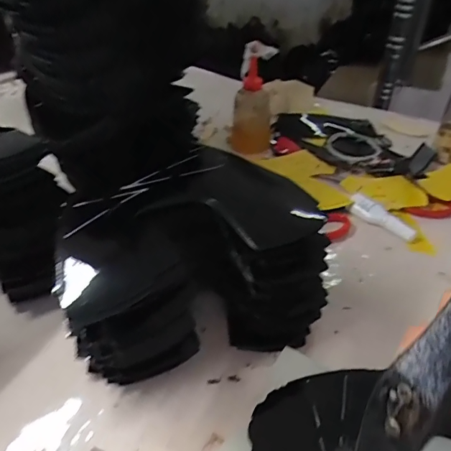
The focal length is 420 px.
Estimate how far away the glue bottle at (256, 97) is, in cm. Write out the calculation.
Edges: (258, 40), (247, 155)
Real span ~ 17.8 cm
Apparent span = sqrt((258 - 247)**2 + (155 - 40)**2) = 116 px
Depth = focal length * real span / apparent span = 420 * 17.8 / 116 = 64.4 cm
